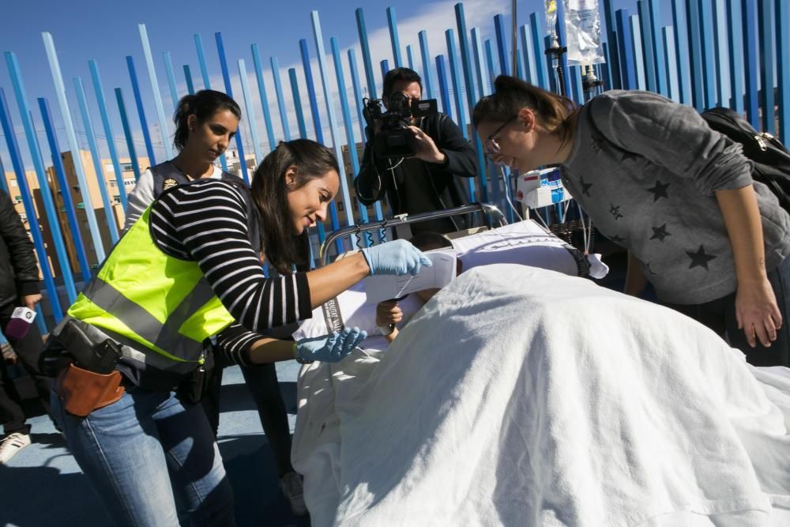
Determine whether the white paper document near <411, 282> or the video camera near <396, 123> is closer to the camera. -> white paper document
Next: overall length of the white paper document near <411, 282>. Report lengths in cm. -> 28.8
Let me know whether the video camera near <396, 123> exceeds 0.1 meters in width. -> yes
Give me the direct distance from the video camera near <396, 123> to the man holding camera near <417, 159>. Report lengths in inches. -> 10.3
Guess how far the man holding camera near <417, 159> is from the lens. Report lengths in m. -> 2.954
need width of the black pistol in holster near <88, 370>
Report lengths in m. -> 0.134
